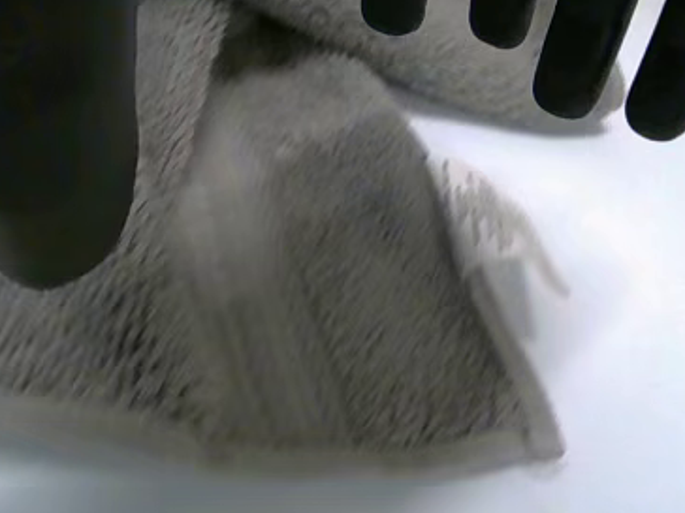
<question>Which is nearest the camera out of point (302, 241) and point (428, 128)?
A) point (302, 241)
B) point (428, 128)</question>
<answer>A</answer>
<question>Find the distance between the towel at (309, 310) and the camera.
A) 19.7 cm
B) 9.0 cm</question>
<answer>A</answer>
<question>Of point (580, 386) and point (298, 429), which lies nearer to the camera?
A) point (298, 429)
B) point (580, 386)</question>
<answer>A</answer>
